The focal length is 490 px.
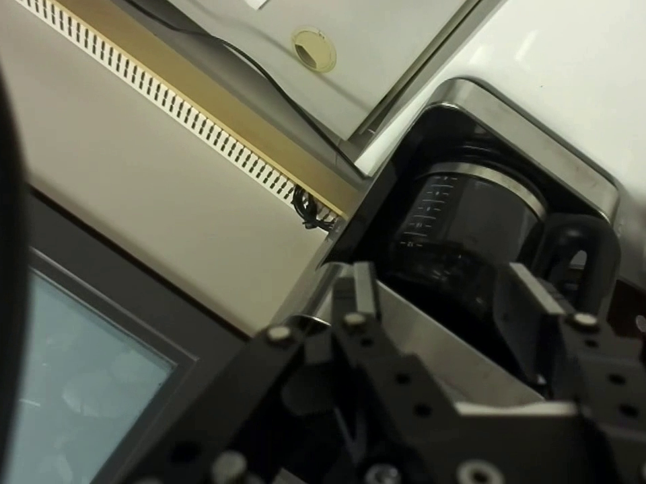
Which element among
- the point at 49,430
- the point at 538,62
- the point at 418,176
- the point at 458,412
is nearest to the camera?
the point at 458,412

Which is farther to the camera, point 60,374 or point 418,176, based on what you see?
point 60,374

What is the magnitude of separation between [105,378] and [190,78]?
0.399 metres

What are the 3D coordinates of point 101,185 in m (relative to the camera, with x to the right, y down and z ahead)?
(-0.279, -0.071, 0.642)

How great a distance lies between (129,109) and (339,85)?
1.013 feet

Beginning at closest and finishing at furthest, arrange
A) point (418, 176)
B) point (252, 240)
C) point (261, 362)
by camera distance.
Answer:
point (261, 362), point (418, 176), point (252, 240)

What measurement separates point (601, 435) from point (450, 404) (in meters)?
0.025

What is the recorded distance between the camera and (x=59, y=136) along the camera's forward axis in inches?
25.34

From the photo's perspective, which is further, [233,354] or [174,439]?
[233,354]

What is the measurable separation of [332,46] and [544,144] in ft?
0.847

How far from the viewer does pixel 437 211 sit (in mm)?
400

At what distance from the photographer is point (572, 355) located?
107mm

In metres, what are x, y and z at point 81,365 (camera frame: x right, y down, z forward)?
(-0.289, 0.148, 0.609)

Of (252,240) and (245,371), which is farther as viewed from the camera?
(252,240)

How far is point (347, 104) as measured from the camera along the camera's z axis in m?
0.573

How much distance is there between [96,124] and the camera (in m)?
0.664

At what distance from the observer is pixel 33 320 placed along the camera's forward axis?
23.82 inches

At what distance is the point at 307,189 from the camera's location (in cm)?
68.9

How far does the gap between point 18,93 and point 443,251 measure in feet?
1.895

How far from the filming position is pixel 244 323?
0.650 metres

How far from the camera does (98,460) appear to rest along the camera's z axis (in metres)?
0.579

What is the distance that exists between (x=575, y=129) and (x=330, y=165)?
1.321 ft

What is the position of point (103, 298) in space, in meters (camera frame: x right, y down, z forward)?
(-0.260, 0.067, 0.602)
